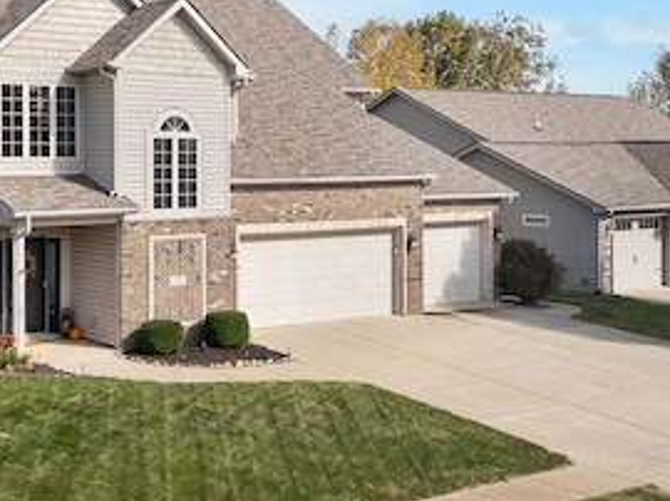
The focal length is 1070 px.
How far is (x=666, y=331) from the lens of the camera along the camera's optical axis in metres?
26.6

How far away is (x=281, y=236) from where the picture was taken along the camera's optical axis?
989 inches

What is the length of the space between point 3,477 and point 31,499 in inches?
28.8

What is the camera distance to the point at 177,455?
549 inches

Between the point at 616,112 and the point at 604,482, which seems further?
the point at 616,112

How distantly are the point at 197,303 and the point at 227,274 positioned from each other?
3.35ft

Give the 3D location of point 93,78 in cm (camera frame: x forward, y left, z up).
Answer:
(2126, 493, 352)

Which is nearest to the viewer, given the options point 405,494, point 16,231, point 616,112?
point 405,494

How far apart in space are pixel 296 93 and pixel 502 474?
16.2m

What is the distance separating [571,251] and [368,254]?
30.2ft

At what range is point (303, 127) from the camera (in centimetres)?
2737

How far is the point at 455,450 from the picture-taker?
15.5 metres

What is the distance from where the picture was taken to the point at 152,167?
71.0 feet

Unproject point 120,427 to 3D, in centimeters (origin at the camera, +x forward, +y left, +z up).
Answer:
(1474, 300, -248)

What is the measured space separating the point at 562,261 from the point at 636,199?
2897 millimetres

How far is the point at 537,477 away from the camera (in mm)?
14807

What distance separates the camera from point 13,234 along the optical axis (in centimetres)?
1995

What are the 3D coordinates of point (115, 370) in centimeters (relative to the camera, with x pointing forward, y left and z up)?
(1938, 404, -221)

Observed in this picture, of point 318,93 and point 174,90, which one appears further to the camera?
point 318,93

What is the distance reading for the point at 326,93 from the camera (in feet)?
96.3

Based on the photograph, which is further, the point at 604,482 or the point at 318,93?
the point at 318,93

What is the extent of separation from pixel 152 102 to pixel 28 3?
3.34m

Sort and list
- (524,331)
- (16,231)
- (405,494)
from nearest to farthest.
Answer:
(405,494), (16,231), (524,331)
